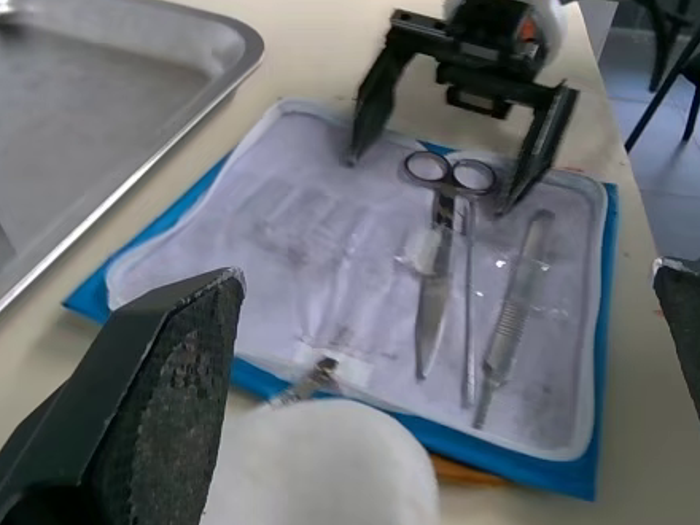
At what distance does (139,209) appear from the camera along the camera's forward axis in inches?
10.77

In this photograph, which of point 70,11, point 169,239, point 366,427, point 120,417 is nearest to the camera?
point 120,417

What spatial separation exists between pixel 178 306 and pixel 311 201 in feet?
0.65

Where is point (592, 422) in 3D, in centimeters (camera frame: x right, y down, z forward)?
(7.9, 5.2, 20.1)

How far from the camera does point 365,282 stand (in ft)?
0.79

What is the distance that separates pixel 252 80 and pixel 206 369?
0.30m

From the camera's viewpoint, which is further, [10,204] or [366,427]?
[10,204]

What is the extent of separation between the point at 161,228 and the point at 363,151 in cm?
10.0

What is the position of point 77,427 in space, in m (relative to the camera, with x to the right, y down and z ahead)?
(-0.026, 0.015, 0.062)

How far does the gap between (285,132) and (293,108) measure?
0.02 metres

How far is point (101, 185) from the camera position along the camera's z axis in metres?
0.28

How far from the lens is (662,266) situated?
0.10 m

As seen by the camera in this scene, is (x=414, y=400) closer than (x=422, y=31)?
Yes

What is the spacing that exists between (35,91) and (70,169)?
8.5 centimetres

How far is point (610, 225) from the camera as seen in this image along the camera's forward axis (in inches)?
10.78

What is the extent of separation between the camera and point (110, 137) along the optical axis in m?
0.32

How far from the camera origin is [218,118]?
12.90 inches

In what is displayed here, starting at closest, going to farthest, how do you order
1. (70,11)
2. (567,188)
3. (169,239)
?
1. (169,239)
2. (567,188)
3. (70,11)

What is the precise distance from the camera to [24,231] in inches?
10.52

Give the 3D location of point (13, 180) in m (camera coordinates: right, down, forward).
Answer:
(-0.154, -0.038, 0.293)

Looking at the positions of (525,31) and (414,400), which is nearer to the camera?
(414,400)

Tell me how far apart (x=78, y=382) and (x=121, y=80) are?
13.12 inches

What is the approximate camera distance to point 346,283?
0.24 meters
